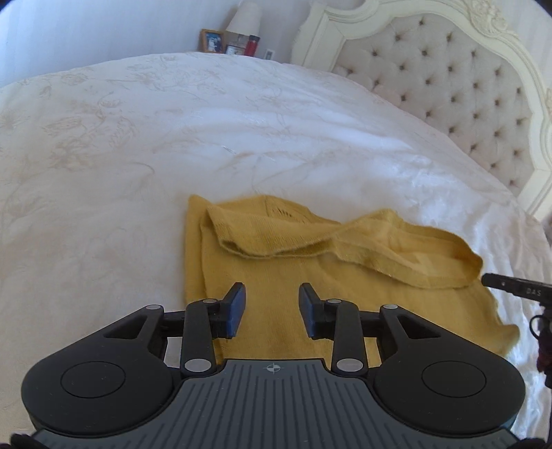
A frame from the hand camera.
point 382,185 distance to camera ... 40.2 centimetres
viewer distance to point 423,110 ... 106.7 centimetres
range delta point 332,40 minus point 193,122 ... 78.4 centimetres
point 264,279 depth (from camera) ... 17.6 centimetres
point 437,194 z-depth ... 49.6 centimetres
point 336,16 depth ... 101.4 centimetres
